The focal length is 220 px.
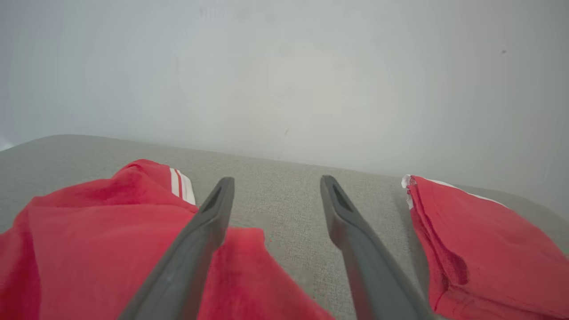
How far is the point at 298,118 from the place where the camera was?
1.653 ft

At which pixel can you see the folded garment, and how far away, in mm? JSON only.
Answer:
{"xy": [480, 249], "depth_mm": 179}

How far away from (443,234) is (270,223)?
172 mm

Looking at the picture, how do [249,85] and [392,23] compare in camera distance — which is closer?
[392,23]

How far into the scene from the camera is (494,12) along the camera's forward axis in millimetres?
335

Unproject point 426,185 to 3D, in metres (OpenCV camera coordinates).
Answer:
(0.166, 0.010, 0.254)

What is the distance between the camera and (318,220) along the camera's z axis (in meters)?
0.261

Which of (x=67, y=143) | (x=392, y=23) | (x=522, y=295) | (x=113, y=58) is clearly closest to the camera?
(x=522, y=295)

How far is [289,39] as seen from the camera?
427 millimetres

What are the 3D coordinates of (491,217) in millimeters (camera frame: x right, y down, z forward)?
(213, 42, 217)

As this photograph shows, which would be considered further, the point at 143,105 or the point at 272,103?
the point at 143,105

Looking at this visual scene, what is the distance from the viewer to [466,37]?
365mm

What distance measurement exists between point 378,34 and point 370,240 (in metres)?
0.449

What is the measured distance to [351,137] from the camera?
49.9cm

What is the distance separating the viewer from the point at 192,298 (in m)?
0.064

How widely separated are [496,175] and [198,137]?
2.378 feet

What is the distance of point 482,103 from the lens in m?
0.410

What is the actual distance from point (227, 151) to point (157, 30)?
0.311 m
